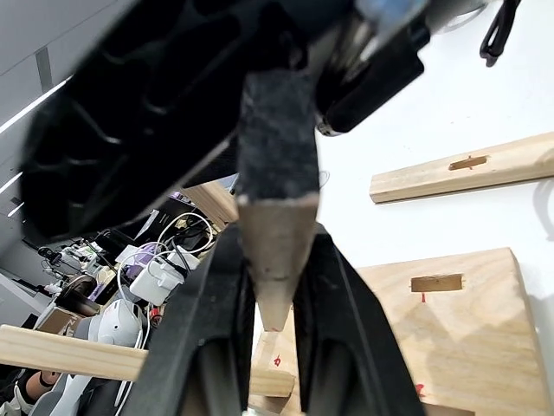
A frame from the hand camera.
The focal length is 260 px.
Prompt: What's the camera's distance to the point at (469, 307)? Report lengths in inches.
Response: about 7.0 inches

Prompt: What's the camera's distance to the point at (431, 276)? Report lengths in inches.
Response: about 8.3 inches

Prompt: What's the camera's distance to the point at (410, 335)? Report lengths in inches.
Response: about 7.6 inches

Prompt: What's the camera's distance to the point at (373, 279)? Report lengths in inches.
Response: about 9.6 inches

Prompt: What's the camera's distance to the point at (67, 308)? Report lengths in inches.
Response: about 45.3 inches

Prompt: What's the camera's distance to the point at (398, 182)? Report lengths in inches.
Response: about 12.4 inches

